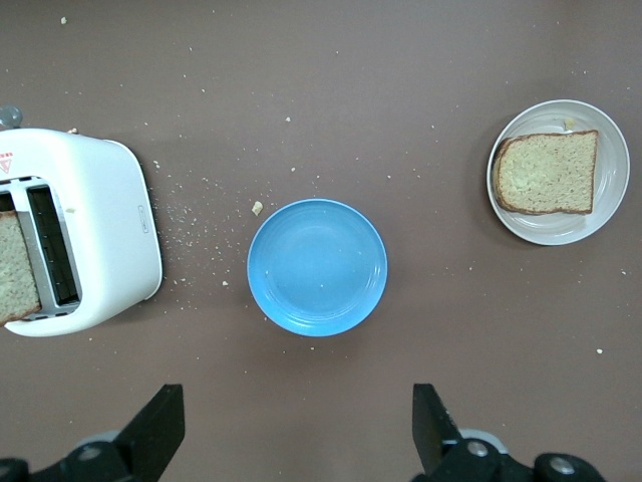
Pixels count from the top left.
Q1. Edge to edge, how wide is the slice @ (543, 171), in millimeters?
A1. Roughly 141mm.

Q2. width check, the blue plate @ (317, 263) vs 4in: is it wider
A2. yes

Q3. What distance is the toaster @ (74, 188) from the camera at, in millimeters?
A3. It's 398mm away.

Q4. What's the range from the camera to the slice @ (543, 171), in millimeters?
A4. It's about 531mm away.

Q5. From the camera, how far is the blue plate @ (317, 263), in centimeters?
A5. Roughly 56.5cm.

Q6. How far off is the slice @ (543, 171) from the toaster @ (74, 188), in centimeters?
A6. My estimate is 57.6cm.

